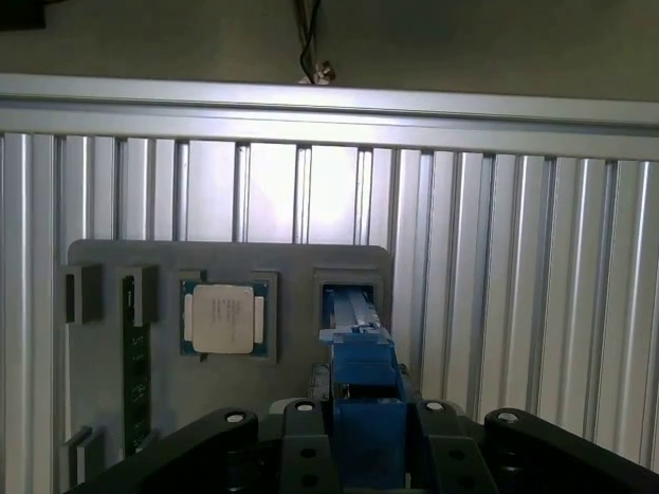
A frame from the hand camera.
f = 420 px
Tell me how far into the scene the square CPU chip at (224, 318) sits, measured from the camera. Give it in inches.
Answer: Roughly 9.9in from the viewpoint.
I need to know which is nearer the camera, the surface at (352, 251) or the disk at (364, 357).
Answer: the disk at (364, 357)
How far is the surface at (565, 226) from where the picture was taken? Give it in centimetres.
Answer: Roughly 27.1cm.
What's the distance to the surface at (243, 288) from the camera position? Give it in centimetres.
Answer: I'd say 25.1cm.
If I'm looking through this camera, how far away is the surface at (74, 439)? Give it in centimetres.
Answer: Estimated at 25.4cm.
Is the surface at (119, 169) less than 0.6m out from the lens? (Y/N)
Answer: Y
